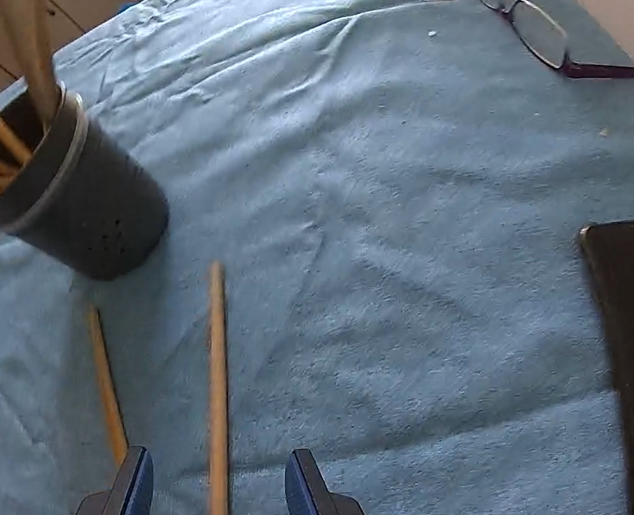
**For this image, determine the depth of the holder near [86, 203]. Use a full sentence.**
The holder near [86, 203] is at a depth of 7.1 inches.

**how far away is point [189, 402] from the camera in this shot
Use a full sentence.**
Measured from the camera, point [189, 402] is 7.2 inches away.

**Distance from camera: which is greater, point [73, 163] or the blue tabletop near [362, 182]? Use a full sentence.**
Checking point [73, 163] against the blue tabletop near [362, 182], the farther from the camera turns out to be the blue tabletop near [362, 182].

**How far apart, point to point, are the holder near [86, 203] and the blue tabletop near [362, 182]? Use a full sentence.**
Measured point to point, the holder near [86, 203] and the blue tabletop near [362, 182] are 5.3 inches apart.

**How far away does point [229, 16] sit from the point where this was shot? Use a full sentence.**
Point [229, 16] appears at a camera distance of 13.1 inches.

